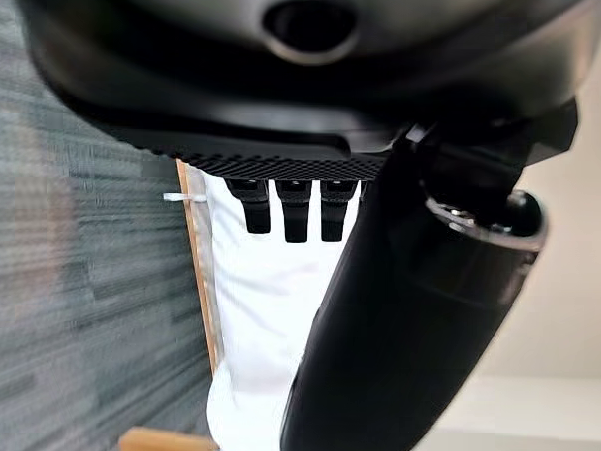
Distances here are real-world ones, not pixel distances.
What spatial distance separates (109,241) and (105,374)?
12.99 inches

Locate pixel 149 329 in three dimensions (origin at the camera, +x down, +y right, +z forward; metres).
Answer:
(0.299, -0.431, 0.885)

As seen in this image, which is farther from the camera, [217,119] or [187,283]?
[187,283]

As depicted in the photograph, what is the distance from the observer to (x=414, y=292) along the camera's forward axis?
2.55 inches

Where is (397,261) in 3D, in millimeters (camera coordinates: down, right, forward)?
(8, 21, 65)

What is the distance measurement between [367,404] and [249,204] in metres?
0.111

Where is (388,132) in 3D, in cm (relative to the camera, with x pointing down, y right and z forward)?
(-1.8, 1.8, 6.0)

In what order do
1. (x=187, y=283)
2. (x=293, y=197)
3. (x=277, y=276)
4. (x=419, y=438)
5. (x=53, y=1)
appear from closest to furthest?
1. (x=53, y=1)
2. (x=419, y=438)
3. (x=293, y=197)
4. (x=277, y=276)
5. (x=187, y=283)

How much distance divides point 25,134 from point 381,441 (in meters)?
0.884

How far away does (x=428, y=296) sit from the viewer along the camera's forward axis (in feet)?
0.210

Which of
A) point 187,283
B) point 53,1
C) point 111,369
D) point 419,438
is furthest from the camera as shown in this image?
point 187,283

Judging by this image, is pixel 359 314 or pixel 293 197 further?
pixel 293 197

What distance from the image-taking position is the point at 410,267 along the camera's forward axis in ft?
0.209

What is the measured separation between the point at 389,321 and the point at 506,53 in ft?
0.184

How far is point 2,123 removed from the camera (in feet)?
2.104

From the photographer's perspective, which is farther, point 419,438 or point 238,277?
point 238,277

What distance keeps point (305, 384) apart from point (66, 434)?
2.888 ft

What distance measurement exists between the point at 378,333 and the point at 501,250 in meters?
0.033

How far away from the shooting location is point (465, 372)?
0.234 ft

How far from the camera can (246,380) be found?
59.8cm

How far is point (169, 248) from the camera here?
0.983m

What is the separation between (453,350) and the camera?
68 millimetres

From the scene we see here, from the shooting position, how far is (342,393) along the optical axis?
0.082 meters
